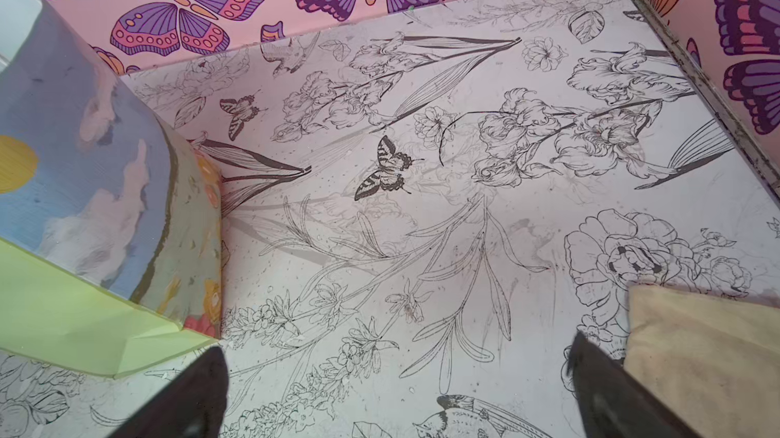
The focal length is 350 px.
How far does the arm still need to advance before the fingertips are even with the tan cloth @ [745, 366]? approx. 0.10 m
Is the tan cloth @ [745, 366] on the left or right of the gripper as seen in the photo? right
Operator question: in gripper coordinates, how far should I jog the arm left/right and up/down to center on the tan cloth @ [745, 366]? right 0.25 m and down 0.14 m
